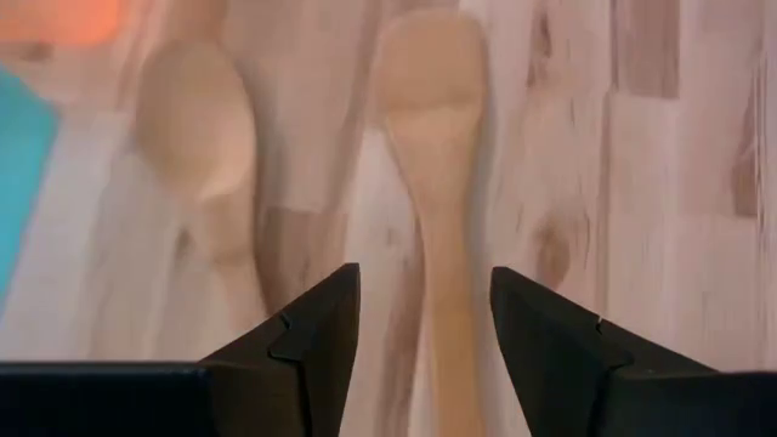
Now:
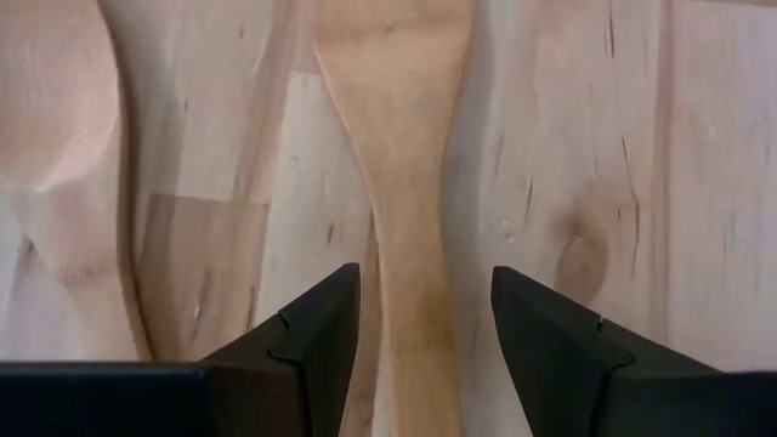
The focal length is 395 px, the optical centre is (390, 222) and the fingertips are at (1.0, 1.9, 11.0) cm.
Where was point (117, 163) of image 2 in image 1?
[250, 185]
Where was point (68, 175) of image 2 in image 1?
[217, 192]
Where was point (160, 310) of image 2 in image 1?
[275, 285]
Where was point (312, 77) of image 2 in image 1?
[379, 131]
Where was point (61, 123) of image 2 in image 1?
[213, 157]
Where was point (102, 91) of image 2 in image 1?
[242, 137]
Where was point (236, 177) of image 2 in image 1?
[326, 197]
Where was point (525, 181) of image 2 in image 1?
[516, 205]
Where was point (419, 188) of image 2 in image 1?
[449, 209]
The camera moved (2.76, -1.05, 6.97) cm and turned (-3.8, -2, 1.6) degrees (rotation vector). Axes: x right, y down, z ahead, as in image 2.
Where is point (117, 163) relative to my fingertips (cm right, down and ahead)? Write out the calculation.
Match in image 1: (250, 185)
Lens distortion: small
Corrected for the turn = (250, 185) rotated by (3.8, 2, -1.6) degrees = (263, 163)
Shift in x = 263 - 117 = 146 px
Pixels from centre = 263 - 390 = -127 px
Depth = (focal length × move right - pixels from centre × move ahead) / shift = (395 × 2.76 - (-127) × 6.97) / 146 = (1090.2 - (-885.19)) / 146 = 1975.39 / 146 = 13.5 cm
Right of the camera ≈ -9.5 cm
Down from the camera ≈ -2.1 cm
Offset = (right, down, depth) - fingertips = (-9.5, -2.1, 13.5) - (1.0, 1.9, 11.0) = (-10.5, -4.0, 2.5) cm
Between the fingers? no
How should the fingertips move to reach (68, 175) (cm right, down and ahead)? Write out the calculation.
Match in image 1: (217, 192)
Lens distortion: small
Corrected for the turn = (217, 192) rotated by (3.8, 2, -1.6) degrees = (231, 171)
Shift in x = 231 - 68 = 163 px
Pixels from centre = 231 - 390 = -159 px
Depth = (focal length × move right - pixels from centre × move ahead) / shift = (395 × 2.76 - (-159) × 6.97) / 163 = (1090.2 - (-1108.23)) / 163 = 2198.43 / 163 = 13.5 cm
Right of the camera ≈ -11.2 cm
Down from the camera ≈ -1.7 cm
Offset = (right, down, depth) - fingertips = (-11.2, -1.7, 13.5) - (1.0, 1.9, 11.0) = (-12.2, -3.6, 2.5) cm
Between the fingers? no
